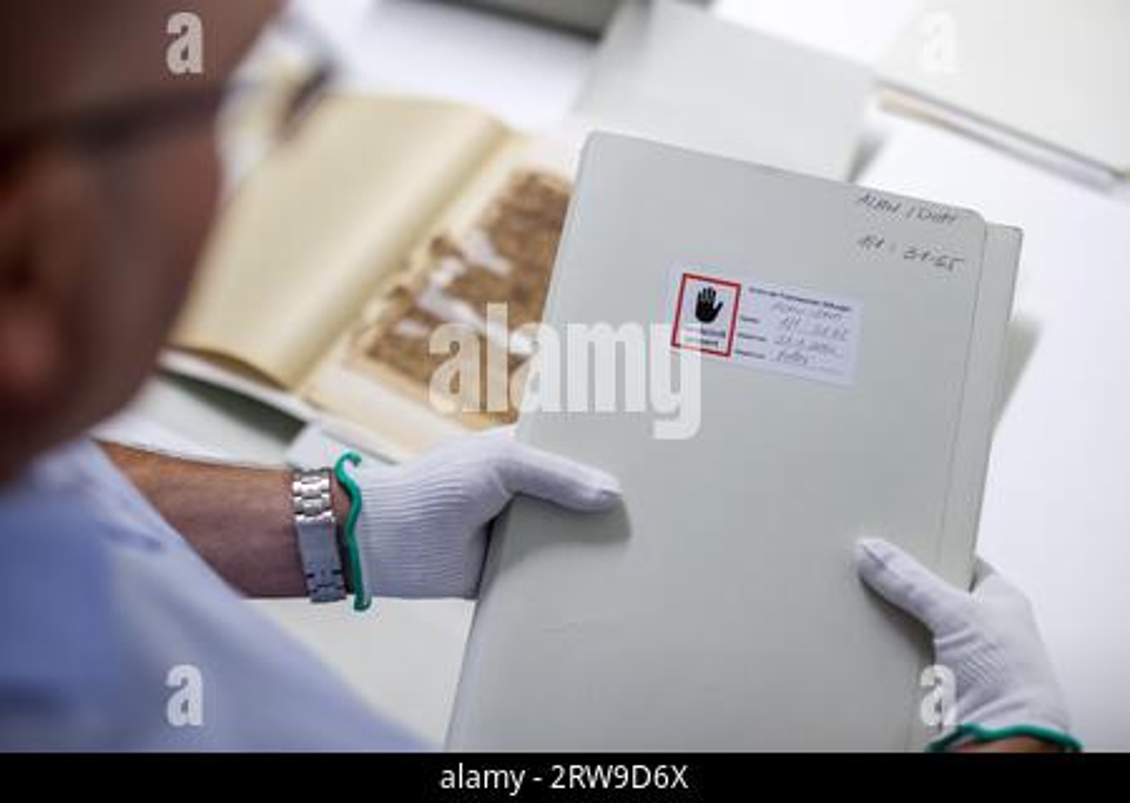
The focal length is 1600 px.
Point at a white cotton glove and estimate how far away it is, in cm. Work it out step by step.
Pixel: (458, 510)
Edge pixels: (357, 550), (603, 473)
Size in the image = √((603 − 357)² + (550 − 473)²) = 258 px
Actual size ≈ 13.5 cm
Depth = focal length × actual size ÷ size in the image = 1600 × 13.5 ÷ 258 = 83.7 cm
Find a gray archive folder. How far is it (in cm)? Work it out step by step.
Pixel: (754, 470)
Edge pixels: (624, 746), (865, 189)
Size in the image = √((865 − 624)² + (746 − 189)²) = 607 px
Actual size ≈ 28.8 cm
Depth = focal length × actual size ÷ size in the image = 1600 × 28.8 ÷ 607 = 75.9 cm
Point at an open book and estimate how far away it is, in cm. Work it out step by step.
Pixel: (377, 267)
Edge pixels: (202, 377), (563, 146)
Size in the image = √((563 − 202)² + (377 − 146)²) = 429 px
Actual size ≈ 28.1 cm
Depth = focal length × actual size ÷ size in the image = 1600 × 28.1 ÷ 429 = 104.8 cm
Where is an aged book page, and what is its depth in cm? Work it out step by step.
Pixel: (327, 227)
Edge pixels: (204, 352), (450, 104)
Size in the image = √((450 − 204)² + (352 − 104)²) = 349 px
Actual size ≈ 23.2 cm
Depth = focal length × actual size ÷ size in the image = 1600 × 23.2 ÷ 349 = 106.4 cm
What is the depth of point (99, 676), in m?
0.651
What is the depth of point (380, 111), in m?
1.116
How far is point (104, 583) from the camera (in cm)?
65.6
